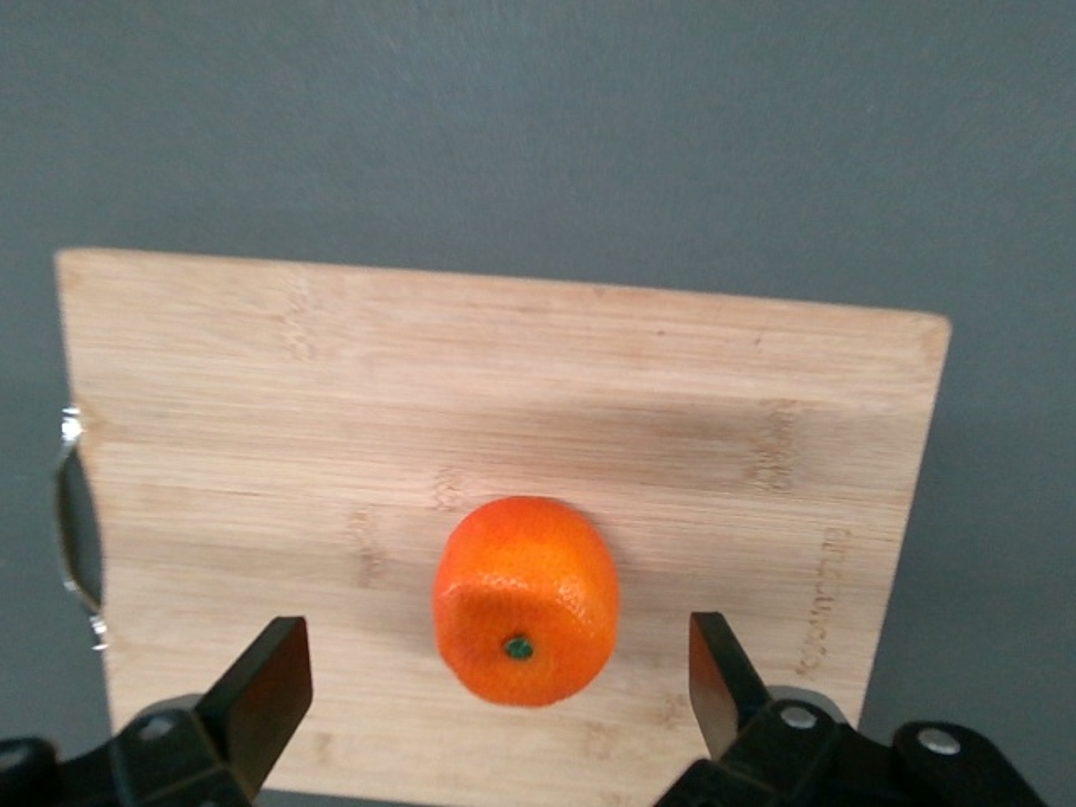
The orange seen at column 525, row 584 less wide than 3 centimetres? Reply YES or NO.
=> NO
Which of the wooden cutting board seen at column 296, row 424 or the orange seen at column 525, row 584 is the shorter distance from the camera?
=> the orange
